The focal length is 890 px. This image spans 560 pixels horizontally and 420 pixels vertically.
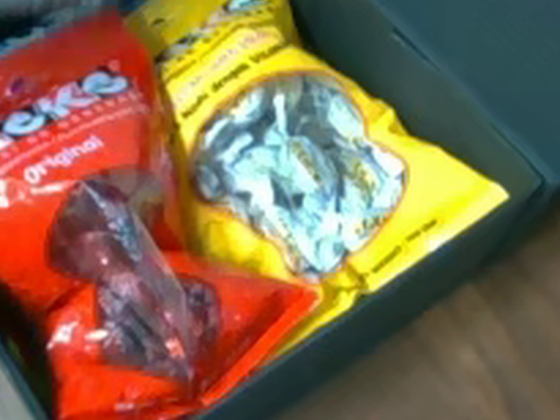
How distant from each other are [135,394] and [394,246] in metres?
0.11

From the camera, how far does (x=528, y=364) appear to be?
370mm

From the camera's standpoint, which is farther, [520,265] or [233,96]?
[520,265]

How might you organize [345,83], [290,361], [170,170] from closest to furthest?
[290,361]
[170,170]
[345,83]

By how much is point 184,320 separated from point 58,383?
0.05 m

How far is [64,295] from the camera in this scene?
0.994 ft

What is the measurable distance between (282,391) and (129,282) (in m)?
0.07

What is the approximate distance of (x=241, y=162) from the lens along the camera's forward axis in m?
0.34

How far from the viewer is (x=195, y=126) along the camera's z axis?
33.6cm

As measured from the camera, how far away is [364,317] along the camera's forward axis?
309 mm

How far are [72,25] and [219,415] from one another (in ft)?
0.52

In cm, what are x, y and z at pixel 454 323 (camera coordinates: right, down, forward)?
(6.8, 4.6, 37.4)

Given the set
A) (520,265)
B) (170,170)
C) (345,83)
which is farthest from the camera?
(520,265)

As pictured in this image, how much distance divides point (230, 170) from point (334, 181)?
38mm

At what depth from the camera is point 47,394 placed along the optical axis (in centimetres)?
30.4

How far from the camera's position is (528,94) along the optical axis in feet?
1.09

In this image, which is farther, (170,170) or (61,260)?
(170,170)

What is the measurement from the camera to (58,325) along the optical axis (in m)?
0.30

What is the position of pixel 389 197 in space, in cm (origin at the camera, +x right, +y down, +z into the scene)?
(3.7, -0.4, 33.3)

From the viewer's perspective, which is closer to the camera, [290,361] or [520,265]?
[290,361]

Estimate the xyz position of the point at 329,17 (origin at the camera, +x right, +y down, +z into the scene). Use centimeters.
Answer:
(1.8, -7.6, 36.3)

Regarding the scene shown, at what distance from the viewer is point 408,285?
315 millimetres

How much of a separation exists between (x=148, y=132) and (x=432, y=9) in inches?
4.52
